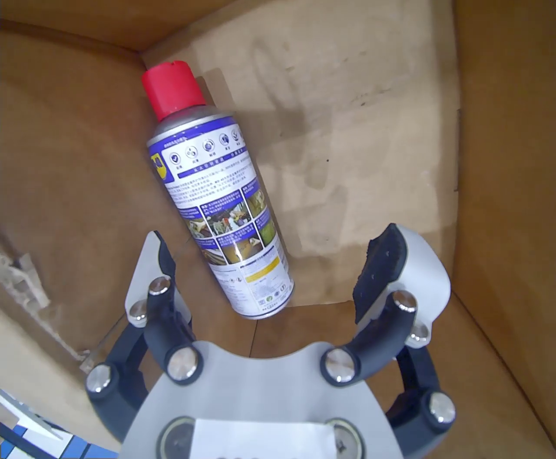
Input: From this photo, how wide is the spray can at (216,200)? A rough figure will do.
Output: About 2 inches
